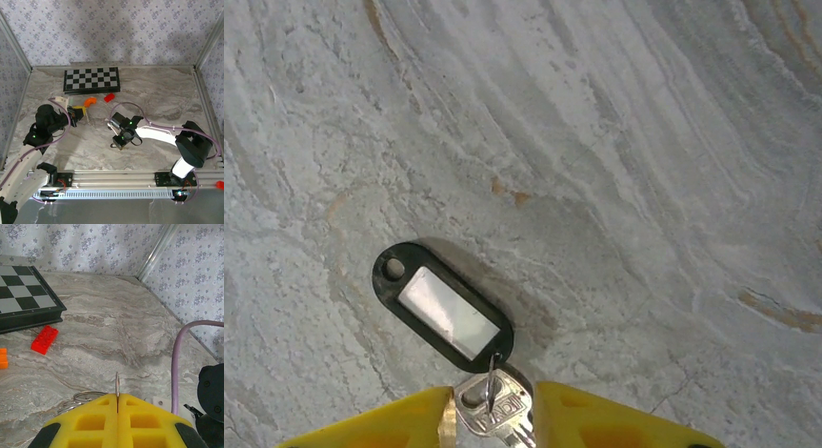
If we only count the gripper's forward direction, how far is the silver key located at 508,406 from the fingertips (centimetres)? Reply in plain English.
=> Around 2.6 cm to go.
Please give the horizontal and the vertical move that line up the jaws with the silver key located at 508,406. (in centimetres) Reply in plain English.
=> 0.5 cm right and 2.8 cm down to line up with the silver key located at 508,406.
